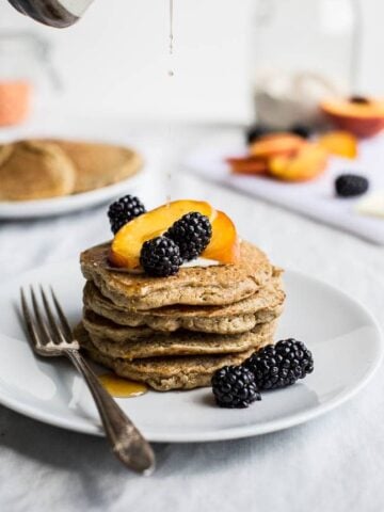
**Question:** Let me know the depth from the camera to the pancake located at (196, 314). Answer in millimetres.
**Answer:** The depth is 605 mm.

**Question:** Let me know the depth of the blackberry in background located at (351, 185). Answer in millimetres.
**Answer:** The depth is 937 mm.

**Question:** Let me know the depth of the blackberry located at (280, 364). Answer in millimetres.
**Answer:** The depth is 598 mm.

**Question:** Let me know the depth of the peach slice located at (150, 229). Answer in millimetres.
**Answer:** The depth is 636 mm.

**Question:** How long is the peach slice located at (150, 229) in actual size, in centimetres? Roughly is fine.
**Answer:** Around 6 cm long.

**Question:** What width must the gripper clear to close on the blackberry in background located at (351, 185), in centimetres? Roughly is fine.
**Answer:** Close to 2 cm.

